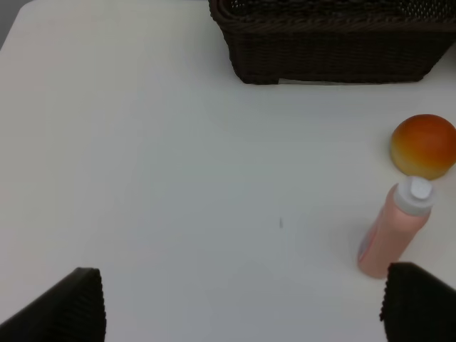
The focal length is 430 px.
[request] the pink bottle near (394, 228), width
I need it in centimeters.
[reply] 3.1 cm
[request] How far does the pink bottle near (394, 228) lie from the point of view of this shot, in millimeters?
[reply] 316 mm
